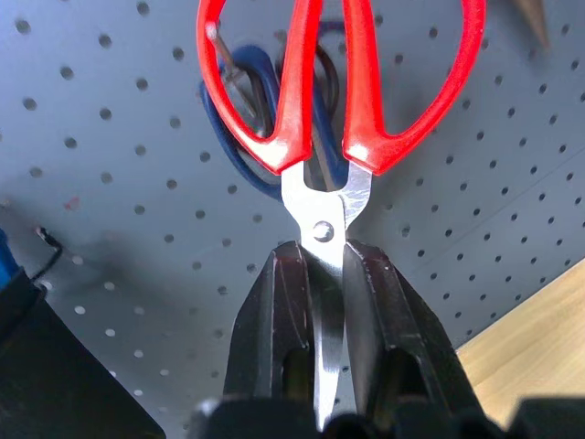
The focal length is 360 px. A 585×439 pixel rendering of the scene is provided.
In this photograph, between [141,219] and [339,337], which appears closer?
[339,337]

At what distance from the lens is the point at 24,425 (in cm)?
13.9

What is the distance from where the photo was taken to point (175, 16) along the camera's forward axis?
0.555 feet

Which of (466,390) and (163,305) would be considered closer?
(466,390)

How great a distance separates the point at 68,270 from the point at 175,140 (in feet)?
0.32

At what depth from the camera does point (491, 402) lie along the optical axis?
255mm

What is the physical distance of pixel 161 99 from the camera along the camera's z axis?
0.18 meters

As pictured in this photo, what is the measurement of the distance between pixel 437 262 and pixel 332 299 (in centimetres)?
18.6

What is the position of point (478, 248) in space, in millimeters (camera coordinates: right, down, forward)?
(137, 19, 263)

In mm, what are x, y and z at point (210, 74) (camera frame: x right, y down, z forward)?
(-24, -43, 105)

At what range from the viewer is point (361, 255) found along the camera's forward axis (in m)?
0.09

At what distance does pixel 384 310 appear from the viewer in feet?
0.23

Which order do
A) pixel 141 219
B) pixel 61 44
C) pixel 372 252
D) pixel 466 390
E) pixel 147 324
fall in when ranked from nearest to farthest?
pixel 466 390 < pixel 372 252 < pixel 61 44 < pixel 141 219 < pixel 147 324

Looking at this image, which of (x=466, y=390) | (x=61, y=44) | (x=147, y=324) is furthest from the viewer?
(x=147, y=324)

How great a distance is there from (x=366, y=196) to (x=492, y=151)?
7.16 inches

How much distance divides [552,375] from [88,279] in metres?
0.31

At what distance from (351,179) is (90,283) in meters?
0.18

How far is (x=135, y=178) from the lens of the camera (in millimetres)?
193

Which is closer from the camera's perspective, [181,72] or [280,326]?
[280,326]

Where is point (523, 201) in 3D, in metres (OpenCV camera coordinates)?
(0.166, -0.015, 0.257)

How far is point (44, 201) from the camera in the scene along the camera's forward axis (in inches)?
7.44

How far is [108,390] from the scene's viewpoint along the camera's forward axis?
174mm
